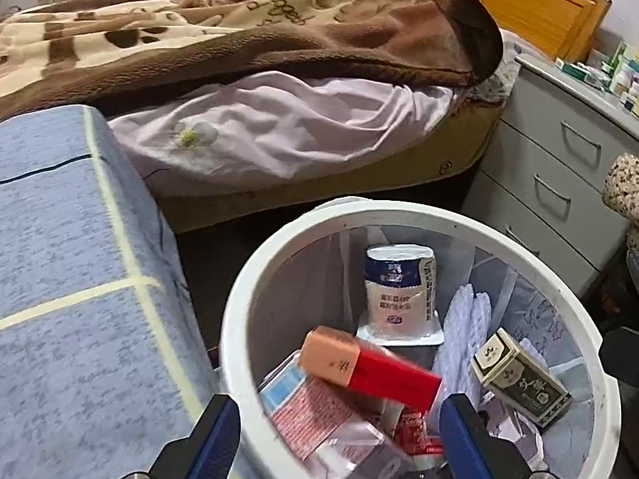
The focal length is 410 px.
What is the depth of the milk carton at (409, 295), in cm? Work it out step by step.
True size ≈ 4.7 cm
Edges: (366, 295), (435, 295)
Apparent size = 435 − 366 = 69 px
Distance from the camera = focal length × true size / apparent size = 410 × 4.7 / 69 = 27.9 cm
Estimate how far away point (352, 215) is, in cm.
27.5
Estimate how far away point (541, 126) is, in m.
0.735
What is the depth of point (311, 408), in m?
0.184
